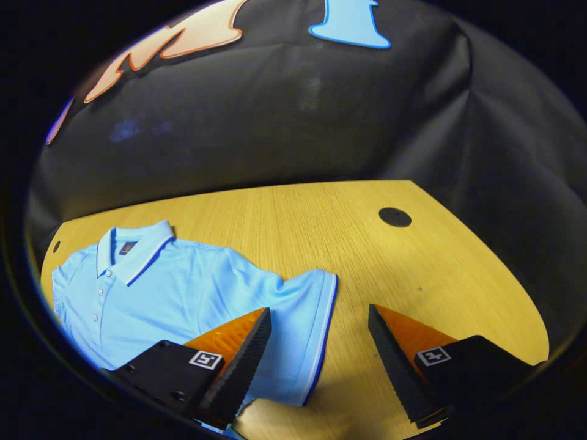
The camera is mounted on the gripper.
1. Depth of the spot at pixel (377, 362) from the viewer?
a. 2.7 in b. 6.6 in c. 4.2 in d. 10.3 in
c
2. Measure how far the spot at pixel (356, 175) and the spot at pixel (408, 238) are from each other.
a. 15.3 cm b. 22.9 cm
b
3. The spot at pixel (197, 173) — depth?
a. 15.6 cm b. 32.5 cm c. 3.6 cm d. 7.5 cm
b
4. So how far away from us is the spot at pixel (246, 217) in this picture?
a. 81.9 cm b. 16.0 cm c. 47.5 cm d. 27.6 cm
d
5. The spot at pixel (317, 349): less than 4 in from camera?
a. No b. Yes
a
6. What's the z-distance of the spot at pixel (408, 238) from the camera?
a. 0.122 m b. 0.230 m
b
